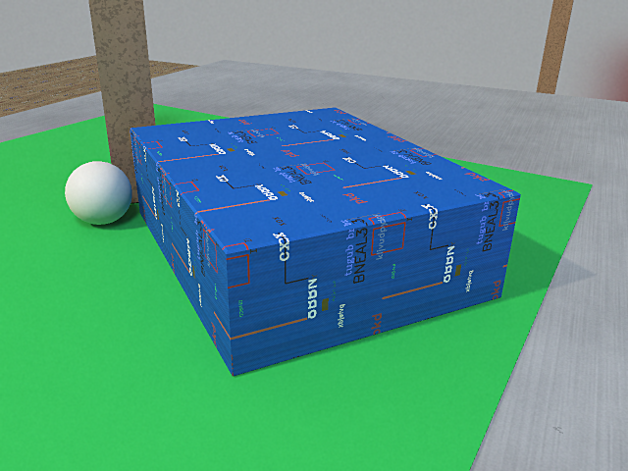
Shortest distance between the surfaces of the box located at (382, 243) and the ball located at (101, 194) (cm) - 0.3 cm
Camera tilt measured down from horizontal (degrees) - 26 degrees
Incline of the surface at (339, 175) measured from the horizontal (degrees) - 0 degrees
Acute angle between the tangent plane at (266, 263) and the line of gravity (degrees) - 0 degrees
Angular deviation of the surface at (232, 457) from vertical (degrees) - 90 degrees
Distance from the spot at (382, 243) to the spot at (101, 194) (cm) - 15.3 cm
